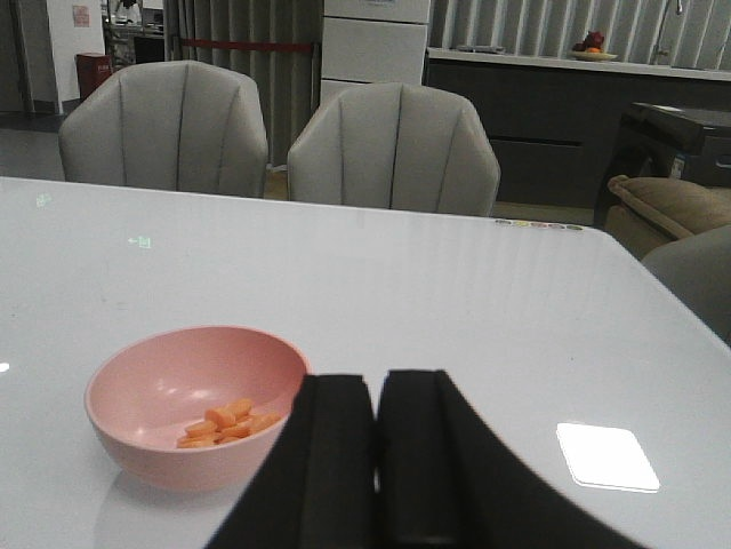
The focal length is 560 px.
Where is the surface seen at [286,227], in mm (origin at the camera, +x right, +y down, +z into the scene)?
(-109, -49, 807)

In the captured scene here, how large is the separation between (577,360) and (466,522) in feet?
1.61

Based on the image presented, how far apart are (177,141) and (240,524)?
142.9cm

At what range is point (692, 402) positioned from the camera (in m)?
0.48

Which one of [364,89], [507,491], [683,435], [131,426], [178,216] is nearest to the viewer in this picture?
[507,491]

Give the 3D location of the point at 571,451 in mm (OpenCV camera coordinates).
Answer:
(151, 136, 408)

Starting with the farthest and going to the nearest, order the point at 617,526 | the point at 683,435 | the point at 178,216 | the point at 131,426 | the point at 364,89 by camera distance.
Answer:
the point at 364,89, the point at 178,216, the point at 683,435, the point at 131,426, the point at 617,526

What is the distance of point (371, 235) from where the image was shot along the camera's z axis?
0.80 metres

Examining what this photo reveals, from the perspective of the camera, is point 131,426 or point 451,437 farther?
point 131,426

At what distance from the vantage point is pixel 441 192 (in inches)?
51.32

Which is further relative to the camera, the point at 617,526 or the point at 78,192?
the point at 78,192

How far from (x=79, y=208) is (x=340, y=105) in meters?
0.67

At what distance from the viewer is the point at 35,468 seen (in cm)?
35.4

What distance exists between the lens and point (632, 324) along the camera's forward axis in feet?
1.98

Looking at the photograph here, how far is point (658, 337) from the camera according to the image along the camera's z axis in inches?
22.77

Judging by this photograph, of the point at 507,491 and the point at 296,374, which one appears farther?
the point at 296,374

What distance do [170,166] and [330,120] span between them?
16.65 inches

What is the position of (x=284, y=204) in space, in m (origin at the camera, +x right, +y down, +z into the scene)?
(-0.124, -0.092, 0.903)

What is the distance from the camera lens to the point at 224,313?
0.56 meters

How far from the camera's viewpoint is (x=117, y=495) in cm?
33.9

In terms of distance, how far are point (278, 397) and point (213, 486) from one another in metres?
0.10

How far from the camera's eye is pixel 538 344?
1.797 ft

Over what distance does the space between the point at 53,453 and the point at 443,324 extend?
35.4 cm
